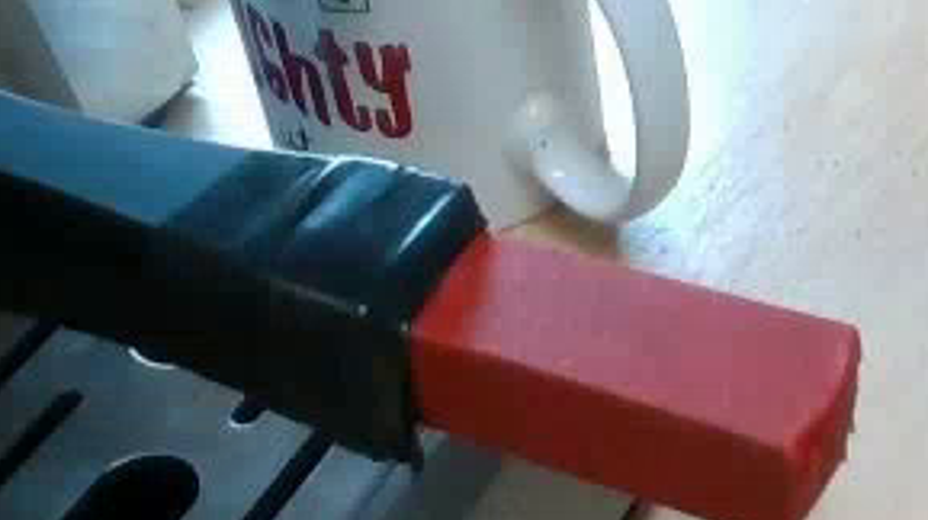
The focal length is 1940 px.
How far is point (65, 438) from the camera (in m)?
0.339
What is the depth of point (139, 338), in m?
0.225
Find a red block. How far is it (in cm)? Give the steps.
Pixel: (637, 386)
Edge pixels: (417, 324), (847, 443)
Span in pixels = √((847 - 417)² + (443 - 324)²) = 446 px
Real span ≈ 4.8 cm
Distance = focal length · real span / span in pixels = 1940 · 4.8 / 446 = 20.9 cm
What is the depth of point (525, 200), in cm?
46.1
